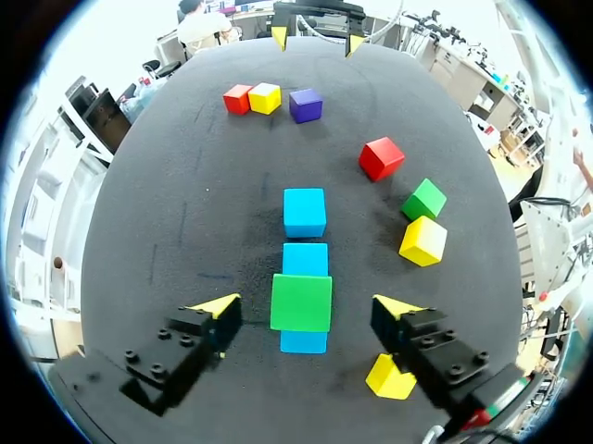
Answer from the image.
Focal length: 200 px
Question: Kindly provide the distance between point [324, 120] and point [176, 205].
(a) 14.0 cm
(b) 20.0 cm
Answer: b

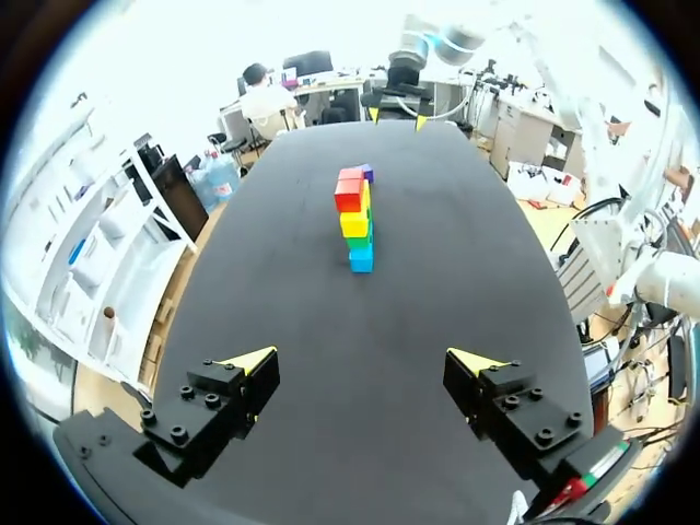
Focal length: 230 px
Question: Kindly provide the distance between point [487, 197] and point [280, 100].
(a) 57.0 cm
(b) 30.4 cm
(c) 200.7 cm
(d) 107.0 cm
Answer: c

